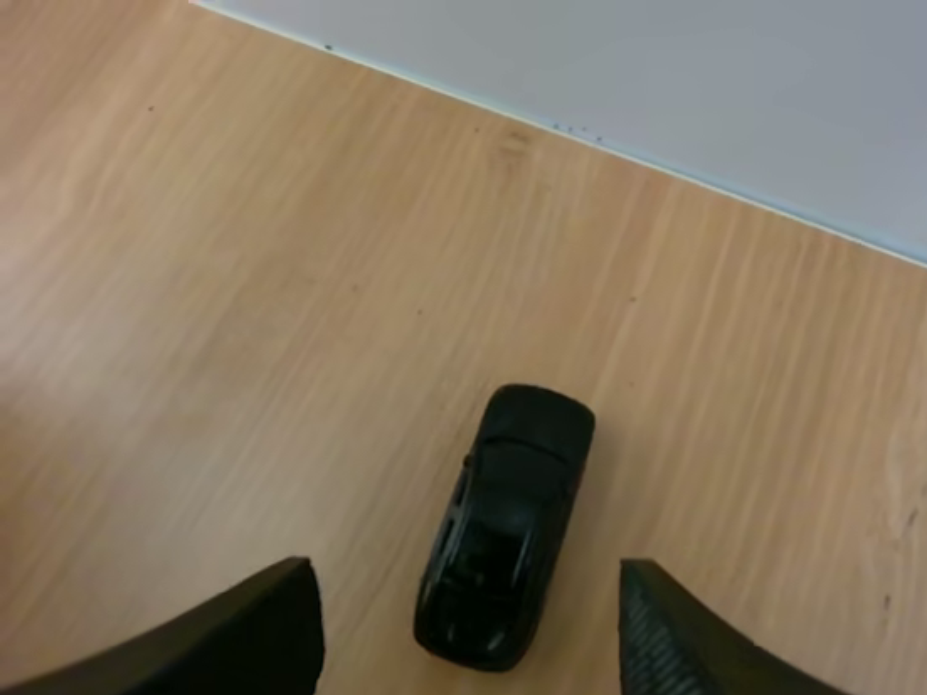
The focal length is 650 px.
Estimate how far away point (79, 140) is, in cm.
20.1
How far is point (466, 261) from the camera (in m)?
0.188
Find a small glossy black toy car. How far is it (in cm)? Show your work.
Pixel: (507, 524)
Endpoints: (459, 664), (550, 391)
Size in the image = √((550 - 459)² + (664 - 391)²) = 288 px
Physical size ≈ 6.6 cm
Distance = focal length · physical size / size in the image = 650 · 6.6 / 288 = 14.9 cm
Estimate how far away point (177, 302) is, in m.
0.184
